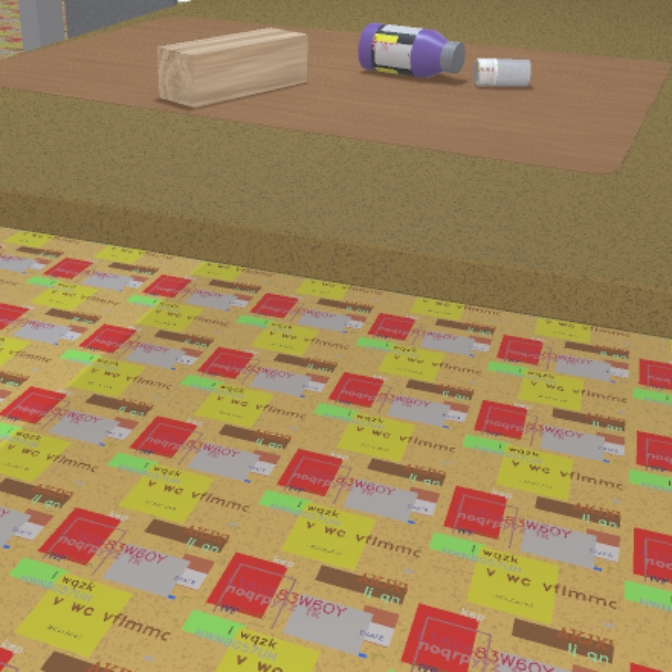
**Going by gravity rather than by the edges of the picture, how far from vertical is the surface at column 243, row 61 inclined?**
Approx. 0°

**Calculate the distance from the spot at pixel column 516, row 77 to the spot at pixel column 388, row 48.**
Approx. 130 millimetres

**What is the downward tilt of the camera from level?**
Approx. 29°

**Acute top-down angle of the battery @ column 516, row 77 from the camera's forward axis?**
Approx. 86°

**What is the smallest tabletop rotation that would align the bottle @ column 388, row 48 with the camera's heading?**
Approx. 59°

